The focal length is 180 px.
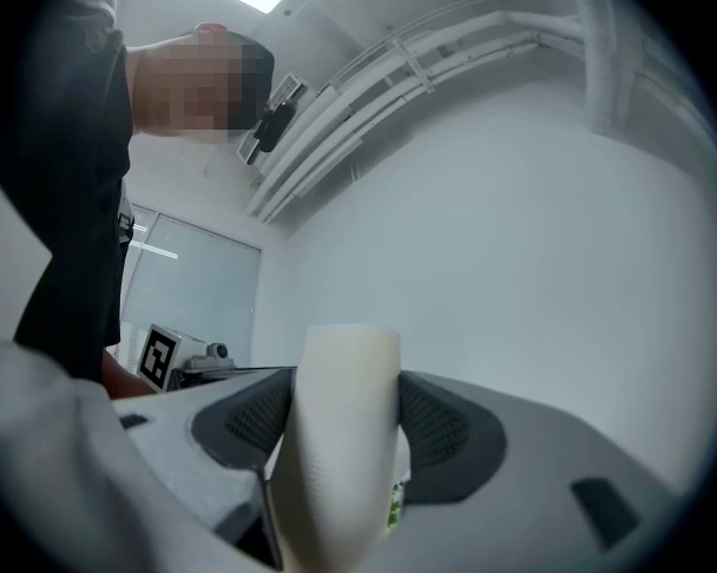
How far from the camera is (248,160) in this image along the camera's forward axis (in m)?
1.176

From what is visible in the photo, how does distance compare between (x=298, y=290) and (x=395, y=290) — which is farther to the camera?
(x=298, y=290)

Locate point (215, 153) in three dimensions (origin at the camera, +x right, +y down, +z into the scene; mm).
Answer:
(-1576, -1465, 1362)

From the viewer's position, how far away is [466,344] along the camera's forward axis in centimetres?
65.4

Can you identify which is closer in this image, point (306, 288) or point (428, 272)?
point (428, 272)

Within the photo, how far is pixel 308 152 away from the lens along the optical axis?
1.228 m

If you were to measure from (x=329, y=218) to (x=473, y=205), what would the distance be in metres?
1.117

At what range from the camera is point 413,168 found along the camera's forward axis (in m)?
1.020

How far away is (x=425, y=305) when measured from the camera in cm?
80.8

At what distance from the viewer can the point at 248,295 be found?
4.698 feet

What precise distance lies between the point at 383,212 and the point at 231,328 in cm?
145.2

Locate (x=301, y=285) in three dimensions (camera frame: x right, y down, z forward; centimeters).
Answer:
(-50.3, -0.5, 152.4)

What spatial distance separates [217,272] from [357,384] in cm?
168.4

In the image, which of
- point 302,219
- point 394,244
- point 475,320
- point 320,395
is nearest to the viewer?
point 320,395

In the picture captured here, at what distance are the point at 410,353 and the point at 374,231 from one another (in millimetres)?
755

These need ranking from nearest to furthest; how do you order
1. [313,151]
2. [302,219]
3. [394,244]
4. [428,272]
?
1. [428,272]
2. [394,244]
3. [313,151]
4. [302,219]

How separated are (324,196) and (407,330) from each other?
4.857 ft

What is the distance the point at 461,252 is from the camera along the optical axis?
0.747 meters

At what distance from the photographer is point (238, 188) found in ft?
5.093

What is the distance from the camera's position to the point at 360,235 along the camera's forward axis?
3.912ft

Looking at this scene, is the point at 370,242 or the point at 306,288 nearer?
the point at 370,242

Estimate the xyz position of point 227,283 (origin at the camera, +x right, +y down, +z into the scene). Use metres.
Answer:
(-1.113, -0.024, 1.309)

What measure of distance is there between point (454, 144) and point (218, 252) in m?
1.952
